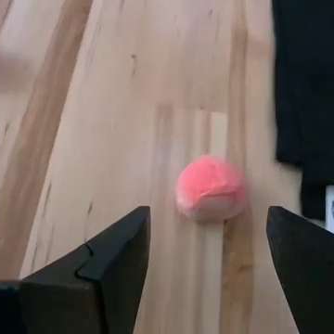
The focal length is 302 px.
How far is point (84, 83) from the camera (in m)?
0.166
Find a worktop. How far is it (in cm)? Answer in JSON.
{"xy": [103, 111], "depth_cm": 16.2}
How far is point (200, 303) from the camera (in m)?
0.138
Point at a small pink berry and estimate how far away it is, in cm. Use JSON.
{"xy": [211, 188], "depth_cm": 12.3}
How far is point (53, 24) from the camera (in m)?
0.175
